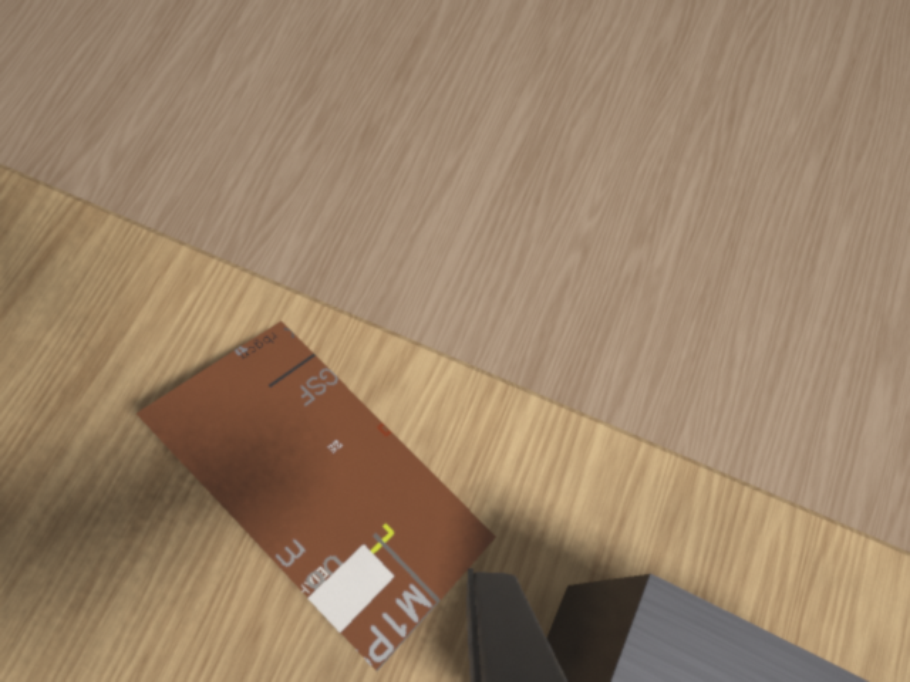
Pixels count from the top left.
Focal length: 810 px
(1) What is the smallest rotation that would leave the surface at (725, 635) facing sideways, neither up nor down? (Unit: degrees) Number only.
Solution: 90
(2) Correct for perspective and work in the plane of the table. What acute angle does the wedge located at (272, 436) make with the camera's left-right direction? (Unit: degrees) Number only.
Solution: 44
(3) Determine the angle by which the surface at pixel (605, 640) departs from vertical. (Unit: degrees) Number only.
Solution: 0
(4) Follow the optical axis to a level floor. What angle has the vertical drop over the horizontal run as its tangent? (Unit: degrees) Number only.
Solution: 70
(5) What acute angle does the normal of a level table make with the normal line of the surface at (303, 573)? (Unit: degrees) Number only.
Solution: 22
